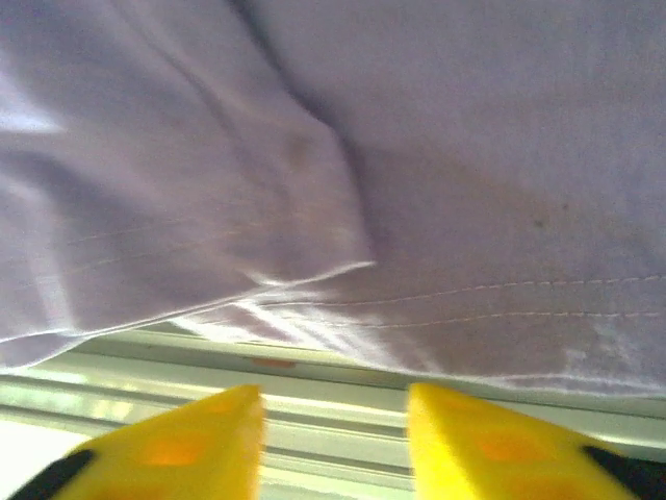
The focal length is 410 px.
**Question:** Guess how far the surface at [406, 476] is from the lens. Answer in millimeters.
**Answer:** Looking through the camera, the surface at [406, 476] is about 175 millimetres away.

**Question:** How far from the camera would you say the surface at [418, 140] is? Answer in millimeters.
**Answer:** From the lens, the surface at [418, 140] is about 91 millimetres away.

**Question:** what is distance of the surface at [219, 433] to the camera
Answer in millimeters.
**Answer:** Looking through the camera, the surface at [219, 433] is about 68 millimetres away.

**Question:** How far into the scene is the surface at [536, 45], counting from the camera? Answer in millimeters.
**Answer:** By my estimate, the surface at [536, 45] is 76 millimetres from the camera.

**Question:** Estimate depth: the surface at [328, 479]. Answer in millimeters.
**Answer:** The distance from the camera to the surface at [328, 479] comes out to 190 millimetres.

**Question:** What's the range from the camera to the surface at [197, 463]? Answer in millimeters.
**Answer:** The surface at [197, 463] has a depth from the camera of 61 millimetres.

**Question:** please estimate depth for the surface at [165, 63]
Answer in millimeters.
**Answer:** Along the camera's viewing axis, the surface at [165, 63] is 92 millimetres out.

